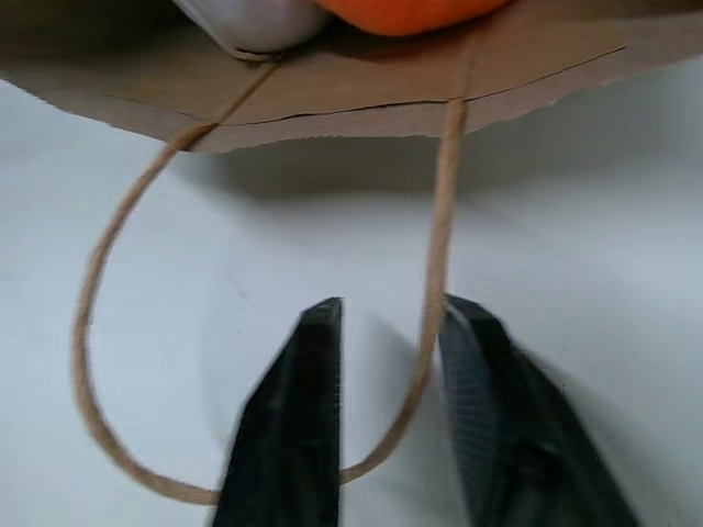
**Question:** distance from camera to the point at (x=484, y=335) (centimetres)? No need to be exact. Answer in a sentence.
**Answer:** The distance between the lens and the point at (x=484, y=335) is 8 centimeters.

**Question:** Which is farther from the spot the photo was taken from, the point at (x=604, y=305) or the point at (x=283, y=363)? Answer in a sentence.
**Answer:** Measured from the camera, the farther of the point at (x=604, y=305) and the point at (x=283, y=363) is the point at (x=604, y=305).

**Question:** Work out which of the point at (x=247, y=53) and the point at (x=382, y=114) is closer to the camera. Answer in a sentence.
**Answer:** Of the point at (x=247, y=53) and the point at (x=382, y=114), nearest the camera position is the point at (x=382, y=114).

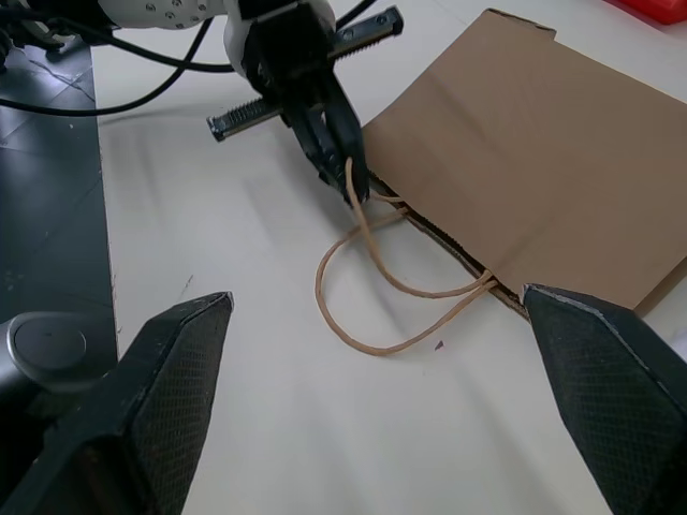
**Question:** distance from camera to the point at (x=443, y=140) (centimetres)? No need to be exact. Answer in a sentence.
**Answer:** The distance between the lens and the point at (x=443, y=140) is 28 centimeters.

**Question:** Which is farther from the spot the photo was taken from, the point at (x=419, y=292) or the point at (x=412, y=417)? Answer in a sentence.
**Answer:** Measured from the camera, the farther of the point at (x=419, y=292) and the point at (x=412, y=417) is the point at (x=419, y=292).

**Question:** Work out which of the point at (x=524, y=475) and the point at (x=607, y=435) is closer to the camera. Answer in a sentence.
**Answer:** Of the point at (x=524, y=475) and the point at (x=607, y=435), nearest the camera position is the point at (x=607, y=435).

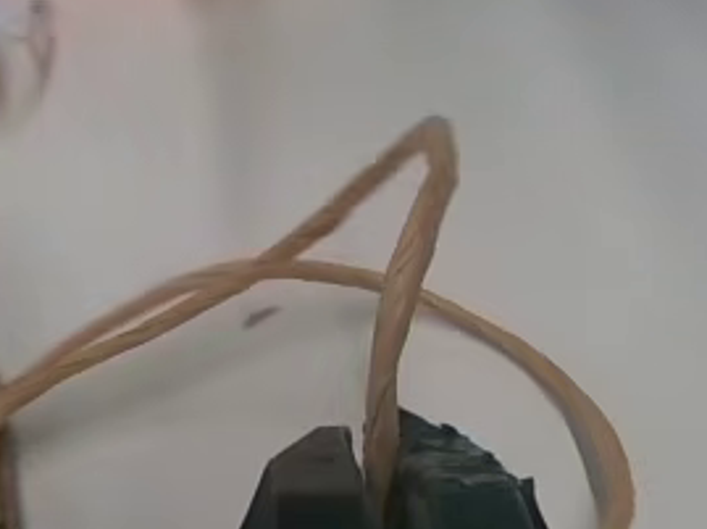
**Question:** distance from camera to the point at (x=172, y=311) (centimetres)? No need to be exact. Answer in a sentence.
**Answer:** The distance between the lens and the point at (x=172, y=311) is 17 centimeters.

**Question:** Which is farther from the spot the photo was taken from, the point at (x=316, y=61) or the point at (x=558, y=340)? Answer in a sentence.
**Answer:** Measured from the camera, the farther of the point at (x=316, y=61) and the point at (x=558, y=340) is the point at (x=316, y=61).

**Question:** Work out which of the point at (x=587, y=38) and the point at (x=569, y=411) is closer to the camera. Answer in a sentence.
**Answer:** Of the point at (x=587, y=38) and the point at (x=569, y=411), nearest the camera position is the point at (x=569, y=411).

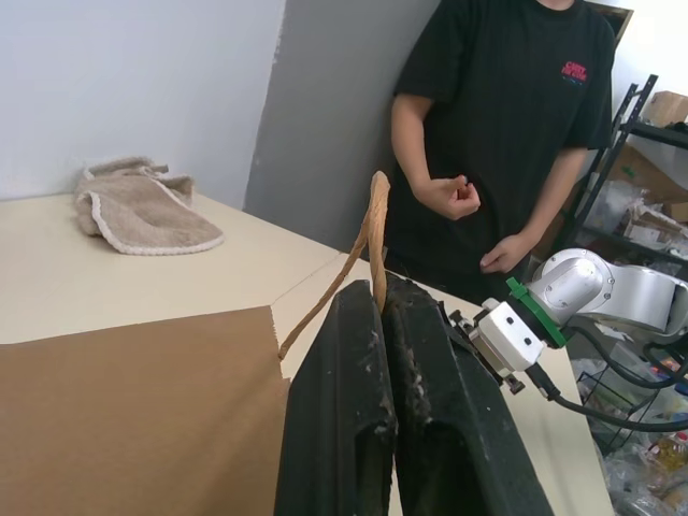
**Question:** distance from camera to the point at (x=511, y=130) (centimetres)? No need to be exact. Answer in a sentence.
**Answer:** The distance between the lens and the point at (x=511, y=130) is 88 centimeters.

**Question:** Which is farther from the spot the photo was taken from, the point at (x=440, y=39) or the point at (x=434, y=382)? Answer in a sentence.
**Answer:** Measured from the camera, the farther of the point at (x=440, y=39) and the point at (x=434, y=382) is the point at (x=440, y=39).

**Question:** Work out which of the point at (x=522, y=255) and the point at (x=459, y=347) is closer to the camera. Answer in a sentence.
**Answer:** Of the point at (x=522, y=255) and the point at (x=459, y=347), nearest the camera position is the point at (x=459, y=347).

